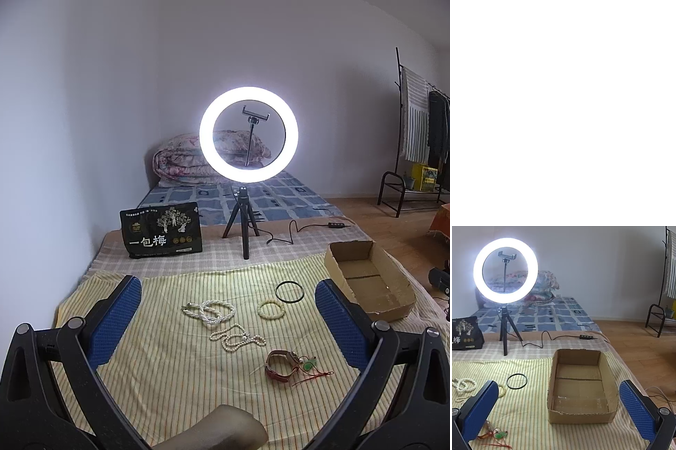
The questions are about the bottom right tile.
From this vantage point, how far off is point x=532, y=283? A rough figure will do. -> approx. 50 cm
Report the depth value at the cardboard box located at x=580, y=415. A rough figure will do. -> approx. 28 cm
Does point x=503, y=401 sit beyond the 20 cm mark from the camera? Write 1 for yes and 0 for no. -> 1
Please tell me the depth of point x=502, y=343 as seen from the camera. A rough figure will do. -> approx. 64 cm
